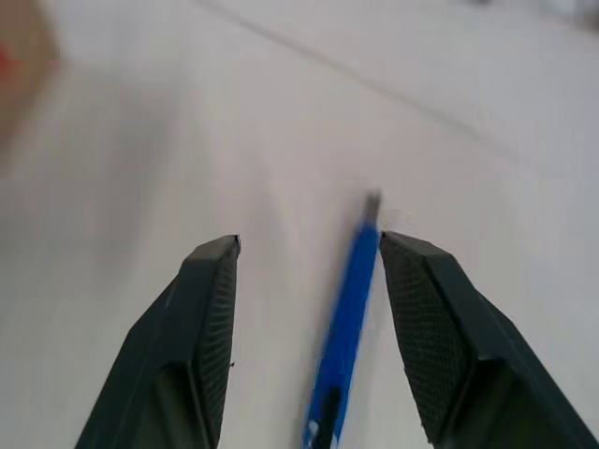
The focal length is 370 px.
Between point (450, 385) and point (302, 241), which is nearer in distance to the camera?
point (450, 385)

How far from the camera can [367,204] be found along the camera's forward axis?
0.190m

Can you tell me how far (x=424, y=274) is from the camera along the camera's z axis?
0.241ft

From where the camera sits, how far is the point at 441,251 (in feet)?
0.269

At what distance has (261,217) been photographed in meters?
0.180

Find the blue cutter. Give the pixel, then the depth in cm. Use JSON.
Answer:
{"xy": [345, 312], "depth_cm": 15.7}

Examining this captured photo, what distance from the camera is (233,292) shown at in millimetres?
94

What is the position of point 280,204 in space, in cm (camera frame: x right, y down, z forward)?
(-0.7, -1.0, 18.5)

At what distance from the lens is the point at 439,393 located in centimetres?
6.7

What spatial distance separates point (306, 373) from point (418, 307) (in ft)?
0.271

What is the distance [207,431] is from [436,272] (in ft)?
0.173

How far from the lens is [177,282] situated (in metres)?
0.072

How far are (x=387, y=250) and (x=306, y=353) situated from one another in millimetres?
68

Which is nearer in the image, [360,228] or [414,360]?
[414,360]

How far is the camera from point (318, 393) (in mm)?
140

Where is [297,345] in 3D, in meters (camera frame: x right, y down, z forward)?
(0.001, 0.049, 0.149)

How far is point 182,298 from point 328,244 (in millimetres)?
115
